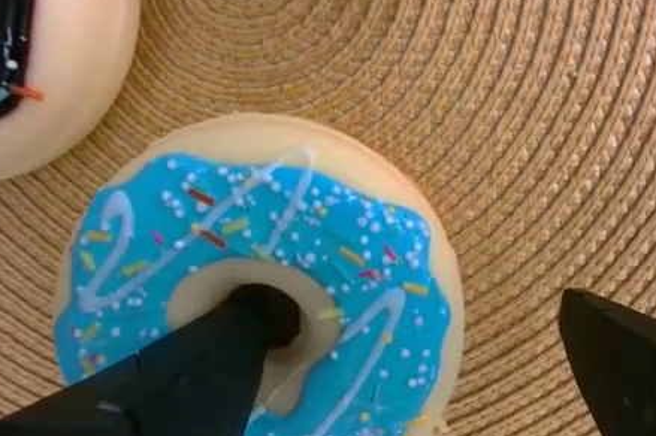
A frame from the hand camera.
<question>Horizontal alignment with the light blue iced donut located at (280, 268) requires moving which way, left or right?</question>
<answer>left</answer>
